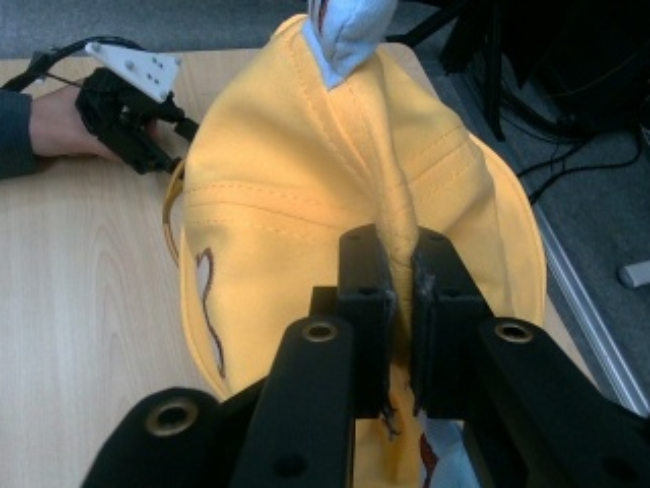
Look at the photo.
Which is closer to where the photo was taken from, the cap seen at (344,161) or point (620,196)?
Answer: The cap seen at (344,161)
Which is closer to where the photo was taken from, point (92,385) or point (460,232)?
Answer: Point (460,232)
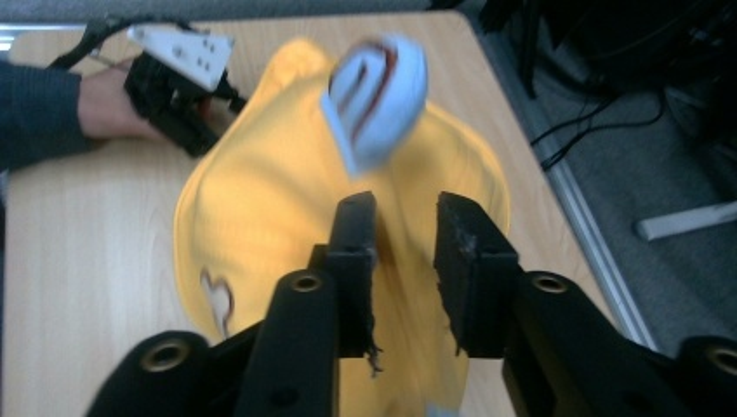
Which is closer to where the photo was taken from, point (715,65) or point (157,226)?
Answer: Point (157,226)
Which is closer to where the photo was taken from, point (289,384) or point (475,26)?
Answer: Point (289,384)
